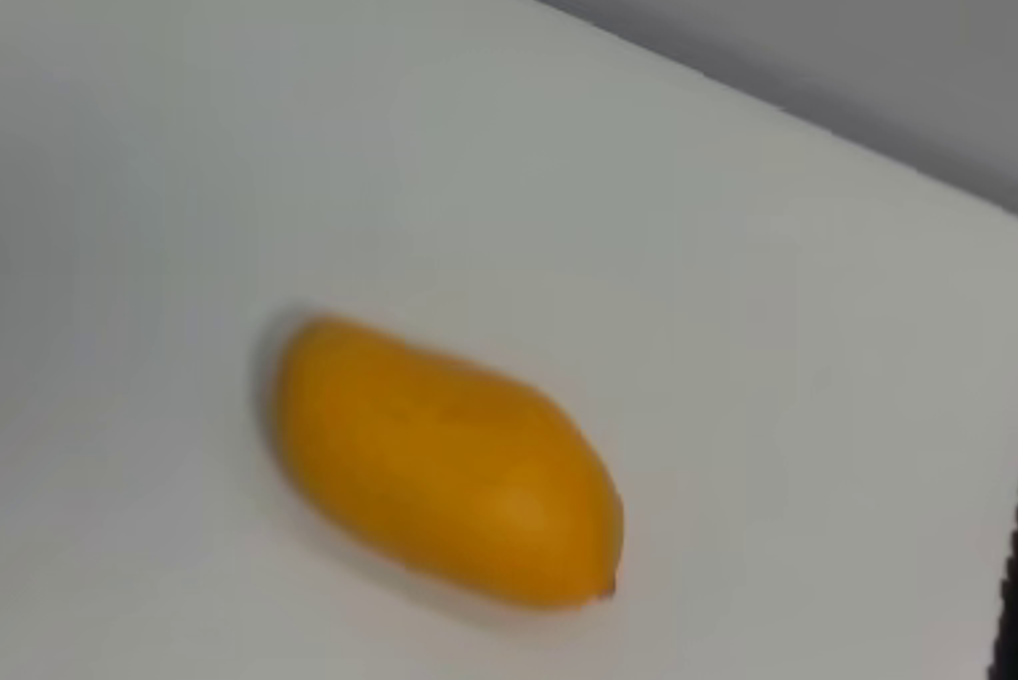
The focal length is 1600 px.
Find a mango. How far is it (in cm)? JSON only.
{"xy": [425, 452], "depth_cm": 47.6}
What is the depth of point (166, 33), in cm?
59.2
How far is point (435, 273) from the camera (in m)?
0.563
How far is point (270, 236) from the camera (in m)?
0.560
